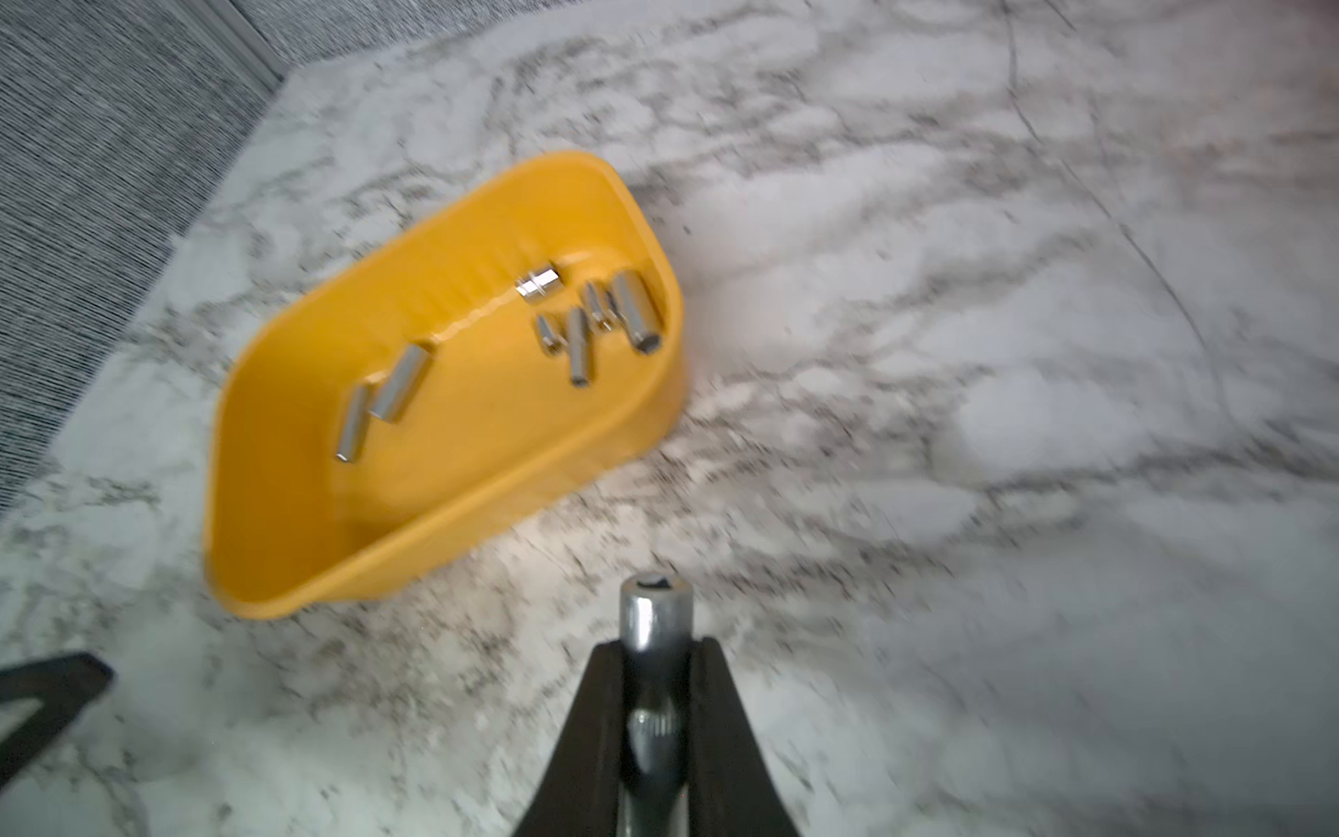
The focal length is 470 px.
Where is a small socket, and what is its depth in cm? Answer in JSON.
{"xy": [593, 294], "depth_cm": 26.8}
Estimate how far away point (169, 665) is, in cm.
27.8
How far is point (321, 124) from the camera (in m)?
0.491
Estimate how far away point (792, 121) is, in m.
0.302
